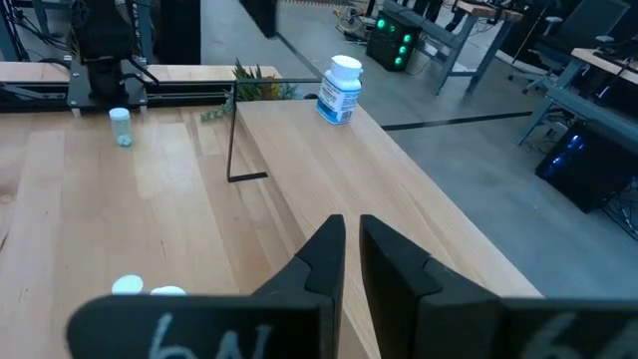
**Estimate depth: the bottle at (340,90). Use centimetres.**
about 42.6 centimetres

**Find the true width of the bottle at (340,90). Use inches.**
about 2.1 inches

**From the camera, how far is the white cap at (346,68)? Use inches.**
about 16.4 inches

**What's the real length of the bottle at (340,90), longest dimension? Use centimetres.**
about 9.2 centimetres

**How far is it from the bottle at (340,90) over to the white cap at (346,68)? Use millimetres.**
about 29 millimetres

